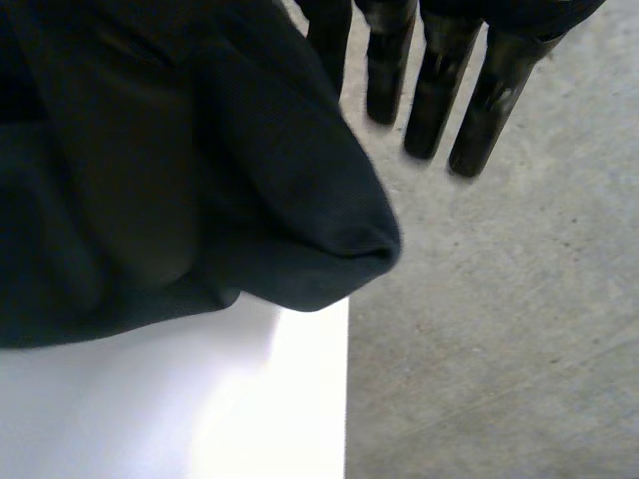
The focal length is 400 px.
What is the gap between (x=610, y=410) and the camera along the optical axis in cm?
71.5

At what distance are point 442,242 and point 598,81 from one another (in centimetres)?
26.6

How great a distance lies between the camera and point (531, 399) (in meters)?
0.719

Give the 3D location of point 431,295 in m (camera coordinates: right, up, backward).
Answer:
(0.183, -0.094, -0.622)

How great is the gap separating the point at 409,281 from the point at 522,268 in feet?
0.545

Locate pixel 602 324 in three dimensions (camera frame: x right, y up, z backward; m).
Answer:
(0.456, -0.141, -0.620)

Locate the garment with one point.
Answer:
[150, 180]

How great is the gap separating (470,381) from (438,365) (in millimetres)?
72

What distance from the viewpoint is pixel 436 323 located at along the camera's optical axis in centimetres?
65.0

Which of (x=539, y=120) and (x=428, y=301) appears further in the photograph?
(x=428, y=301)

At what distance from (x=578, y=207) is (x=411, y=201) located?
223 millimetres

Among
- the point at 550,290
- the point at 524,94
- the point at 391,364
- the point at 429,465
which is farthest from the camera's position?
the point at 429,465

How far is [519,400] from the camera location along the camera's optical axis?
0.724 m

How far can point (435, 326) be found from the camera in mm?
654

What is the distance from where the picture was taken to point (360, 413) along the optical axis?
0.782 metres

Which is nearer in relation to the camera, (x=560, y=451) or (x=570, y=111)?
(x=570, y=111)

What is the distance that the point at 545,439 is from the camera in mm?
774

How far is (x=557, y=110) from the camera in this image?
0.467 metres
